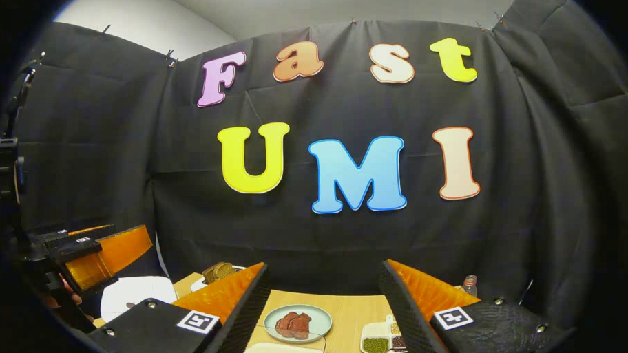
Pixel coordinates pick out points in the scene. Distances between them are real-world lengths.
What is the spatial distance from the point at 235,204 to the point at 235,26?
216.3 centimetres

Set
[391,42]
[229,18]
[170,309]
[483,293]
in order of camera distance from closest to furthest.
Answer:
1. [170,309]
2. [483,293]
3. [391,42]
4. [229,18]

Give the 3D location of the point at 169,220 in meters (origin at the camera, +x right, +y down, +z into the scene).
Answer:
(-0.699, 0.242, 0.887)

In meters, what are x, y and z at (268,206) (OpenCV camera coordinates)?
(-0.168, 0.125, 0.809)

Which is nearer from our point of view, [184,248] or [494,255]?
[494,255]

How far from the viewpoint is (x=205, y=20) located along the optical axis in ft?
4.983

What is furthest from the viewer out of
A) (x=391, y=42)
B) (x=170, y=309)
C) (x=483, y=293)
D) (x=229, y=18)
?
(x=229, y=18)

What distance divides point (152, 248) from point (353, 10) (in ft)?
7.931

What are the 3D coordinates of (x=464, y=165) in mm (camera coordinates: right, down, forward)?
(538, -42, 666)

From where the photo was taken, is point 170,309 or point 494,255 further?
point 494,255

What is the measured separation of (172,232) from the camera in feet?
2.890

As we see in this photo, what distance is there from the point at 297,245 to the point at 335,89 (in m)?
0.679

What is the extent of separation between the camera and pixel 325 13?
1491 mm

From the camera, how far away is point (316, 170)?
0.782 meters

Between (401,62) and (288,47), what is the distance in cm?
49.1

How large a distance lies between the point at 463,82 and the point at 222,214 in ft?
3.843

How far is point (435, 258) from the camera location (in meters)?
0.670

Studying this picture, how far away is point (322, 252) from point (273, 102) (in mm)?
675

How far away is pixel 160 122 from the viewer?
92.6 centimetres

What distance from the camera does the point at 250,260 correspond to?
81.6 cm

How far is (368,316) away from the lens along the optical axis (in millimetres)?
513

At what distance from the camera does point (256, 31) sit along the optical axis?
1.812m

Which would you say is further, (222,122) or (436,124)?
(222,122)
